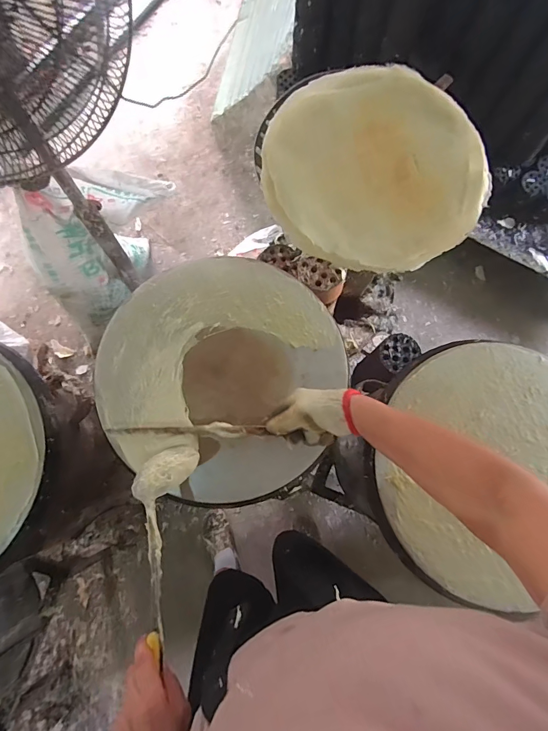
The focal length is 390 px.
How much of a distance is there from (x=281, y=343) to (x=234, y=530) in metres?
0.91

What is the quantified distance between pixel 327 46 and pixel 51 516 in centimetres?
151.0

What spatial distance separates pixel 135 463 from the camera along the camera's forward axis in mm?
556

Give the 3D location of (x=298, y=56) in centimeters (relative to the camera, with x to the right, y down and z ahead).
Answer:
(8.3, -103.3, 129.1)

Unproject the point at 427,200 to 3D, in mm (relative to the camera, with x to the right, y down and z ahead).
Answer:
(267, -287, 672)

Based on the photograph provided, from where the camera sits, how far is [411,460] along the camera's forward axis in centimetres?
42.9

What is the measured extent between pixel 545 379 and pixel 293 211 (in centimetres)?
49.8

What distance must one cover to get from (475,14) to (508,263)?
0.76 meters

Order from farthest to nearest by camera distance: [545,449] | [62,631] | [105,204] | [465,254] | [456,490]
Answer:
1. [465,254]
2. [62,631]
3. [105,204]
4. [545,449]
5. [456,490]

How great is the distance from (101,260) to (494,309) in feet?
4.73

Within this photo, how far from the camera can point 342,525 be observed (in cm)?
132.0

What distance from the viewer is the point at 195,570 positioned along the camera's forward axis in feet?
4.28

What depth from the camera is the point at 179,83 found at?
5.886 ft

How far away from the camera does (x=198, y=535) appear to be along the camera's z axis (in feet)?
4.23

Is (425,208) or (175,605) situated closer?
(425,208)

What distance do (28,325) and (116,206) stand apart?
0.70 meters

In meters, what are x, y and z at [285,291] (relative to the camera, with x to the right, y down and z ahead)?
(0.019, -0.124, 0.645)

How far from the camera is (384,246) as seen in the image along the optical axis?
64.6 centimetres

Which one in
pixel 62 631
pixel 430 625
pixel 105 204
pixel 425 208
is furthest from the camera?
pixel 62 631

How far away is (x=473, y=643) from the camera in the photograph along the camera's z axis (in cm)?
24.3

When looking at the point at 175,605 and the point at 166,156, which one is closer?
the point at 175,605

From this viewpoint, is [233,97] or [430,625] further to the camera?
[233,97]

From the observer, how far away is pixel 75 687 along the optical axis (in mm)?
1180
